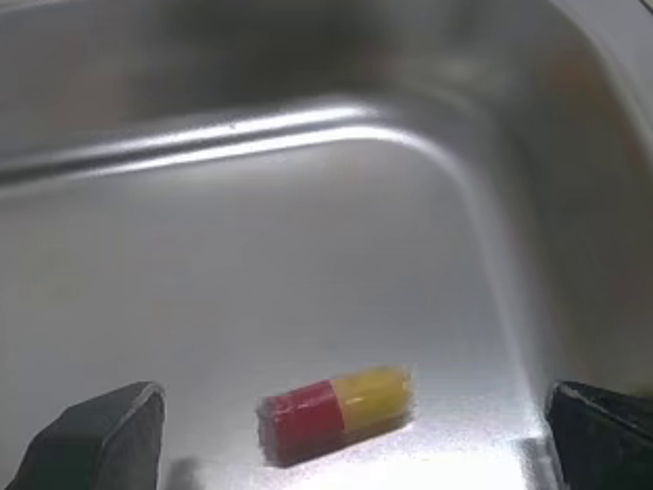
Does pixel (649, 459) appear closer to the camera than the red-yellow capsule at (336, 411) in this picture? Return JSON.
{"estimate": true}
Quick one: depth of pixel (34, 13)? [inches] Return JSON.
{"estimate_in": 5}
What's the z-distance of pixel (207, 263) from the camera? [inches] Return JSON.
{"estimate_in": 5}
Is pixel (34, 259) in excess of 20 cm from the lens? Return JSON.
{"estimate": false}
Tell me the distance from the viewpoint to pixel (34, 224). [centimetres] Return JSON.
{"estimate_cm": 14}
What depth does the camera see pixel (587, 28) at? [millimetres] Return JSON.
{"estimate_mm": 127}
